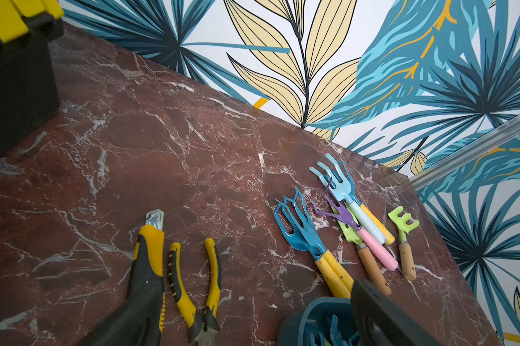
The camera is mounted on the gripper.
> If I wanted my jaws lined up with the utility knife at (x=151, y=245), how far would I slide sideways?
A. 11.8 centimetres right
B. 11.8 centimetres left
B.
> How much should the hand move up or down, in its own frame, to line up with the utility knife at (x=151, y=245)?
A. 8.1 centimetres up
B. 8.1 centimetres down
B.
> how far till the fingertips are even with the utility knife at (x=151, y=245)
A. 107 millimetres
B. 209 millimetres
A.
